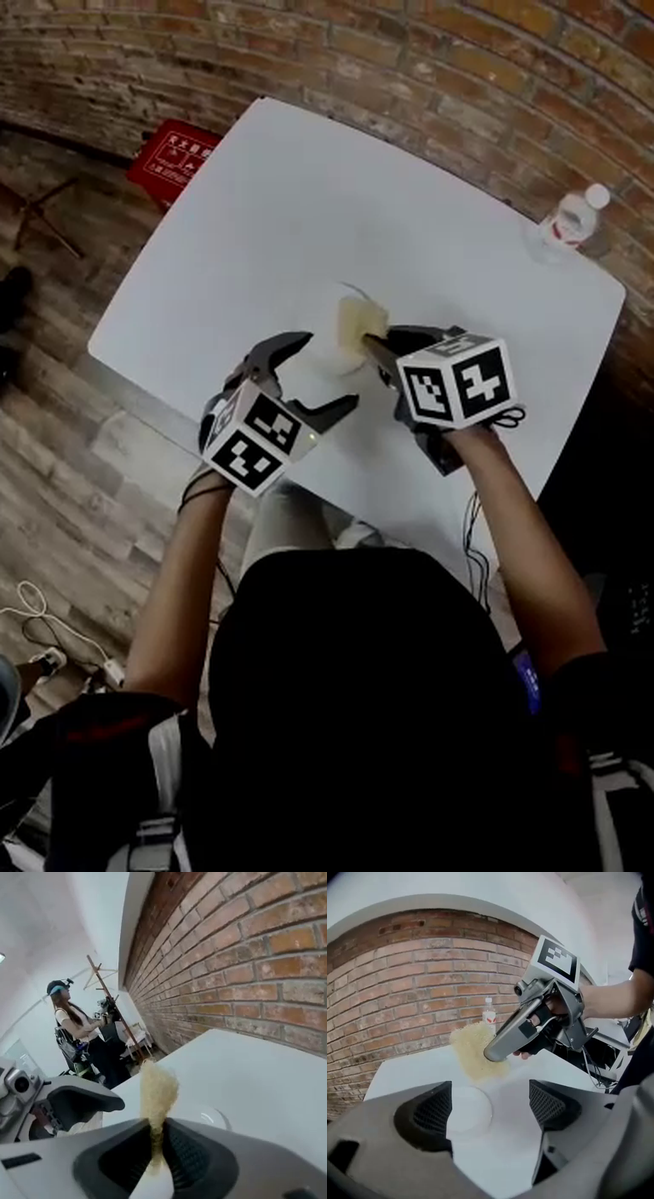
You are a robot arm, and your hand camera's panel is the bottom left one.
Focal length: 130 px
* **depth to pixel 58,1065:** 2.37 m.
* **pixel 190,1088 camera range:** 0.34 m.
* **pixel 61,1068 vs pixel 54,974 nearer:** Pixel 54,974.
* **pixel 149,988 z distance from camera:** 1.21 m.
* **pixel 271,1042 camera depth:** 0.35 m.
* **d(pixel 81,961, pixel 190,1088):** 3.07 m.
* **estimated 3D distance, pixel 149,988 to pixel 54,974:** 2.42 m.
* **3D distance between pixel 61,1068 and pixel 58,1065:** 0.10 m.
